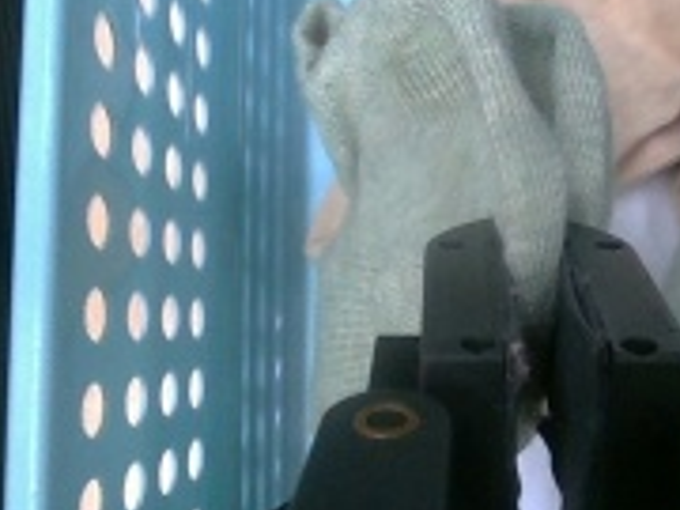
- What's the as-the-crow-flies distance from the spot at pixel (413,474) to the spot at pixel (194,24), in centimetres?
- roughly 13.9cm
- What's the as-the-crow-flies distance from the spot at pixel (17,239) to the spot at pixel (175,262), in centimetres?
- roughly 4.7cm
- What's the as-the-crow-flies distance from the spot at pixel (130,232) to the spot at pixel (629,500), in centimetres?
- roughly 10.1cm
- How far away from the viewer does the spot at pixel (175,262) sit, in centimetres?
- It's roughly 16.9cm from the lens.
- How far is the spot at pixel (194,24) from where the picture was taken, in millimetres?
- About 181mm from the camera.
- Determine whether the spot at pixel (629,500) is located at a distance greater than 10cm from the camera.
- No.
